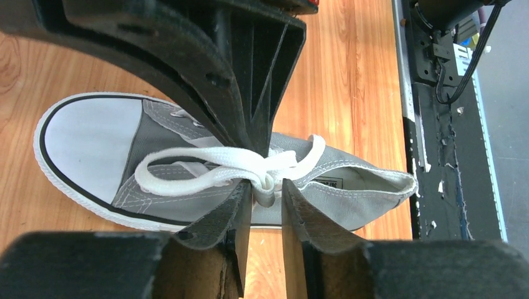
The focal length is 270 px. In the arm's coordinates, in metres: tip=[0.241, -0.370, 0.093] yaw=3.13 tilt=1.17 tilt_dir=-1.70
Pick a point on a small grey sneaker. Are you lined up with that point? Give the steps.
Small grey sneaker: pixel (129, 156)
Where the gripper would land if lowered straight down: (266, 183)
Gap right in the image: about -0.078 m
Gap up in the image: about 0.017 m
Image right, in the arm's axes = (cos(yaw), sin(yaw)) = (cos(3.13), sin(3.13)) = (-1.000, 0.012)
Image up, in the arm's axes = (-sin(yaw), cos(yaw)) = (-0.012, -1.000)
Move = gap right * image right + gap up * image up = -0.078 * (-1.000, 0.012) + 0.017 * (-0.012, -1.000) = (0.078, -0.018) m
Goal = tip + move = (0.241, -0.370) + (0.078, -0.018) = (0.319, -0.388) m
Length of the move = sqrt(0.078^2 + (-0.018)^2) = 0.080 m
Lined up (within 0.02 m)? 0.080 >= 0.02, so no
